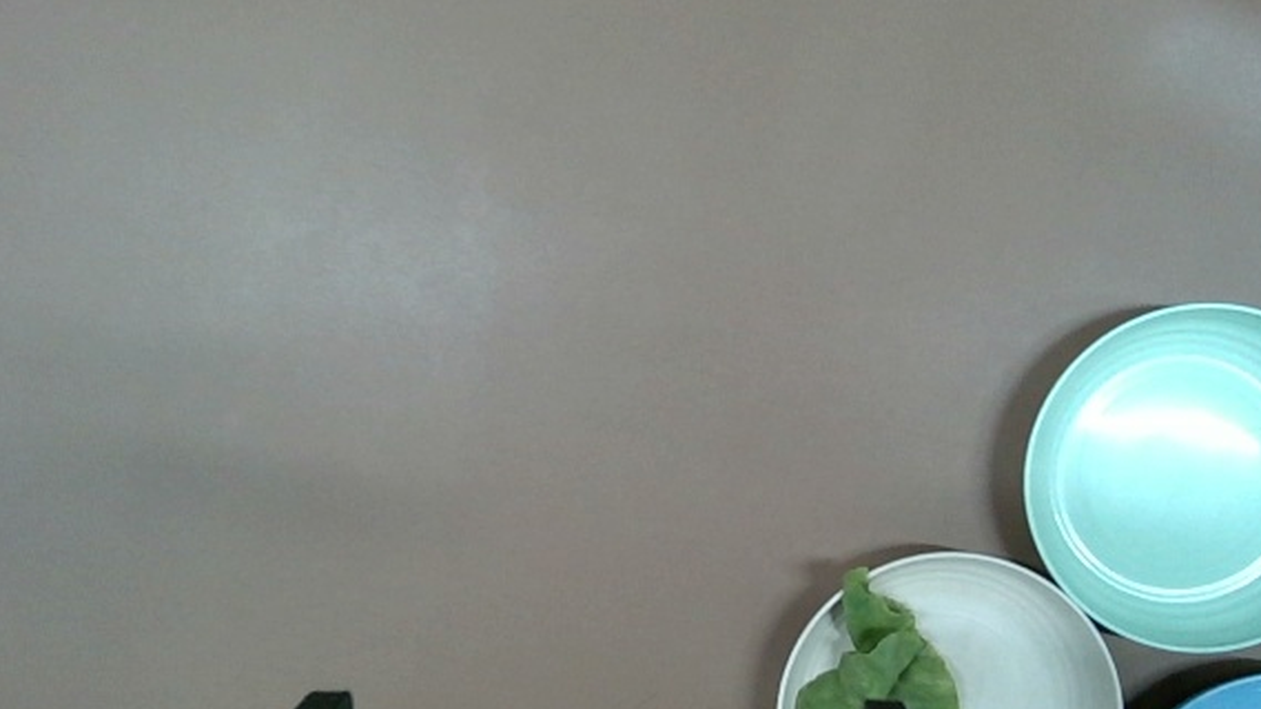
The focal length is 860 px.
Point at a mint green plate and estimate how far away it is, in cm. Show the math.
Pixel: (1195, 457)
Opposite edges: (1194, 306), (1194, 650)
Apparent size = 650 - 306 = 344 px
Physical size ~ 19.5 cm
Depth = focal length * physical size / apparent size = 860 * 19.5 / 344 = 48.8 cm
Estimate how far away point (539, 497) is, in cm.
52.4
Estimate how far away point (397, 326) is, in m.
0.524
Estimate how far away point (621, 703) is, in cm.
52.8
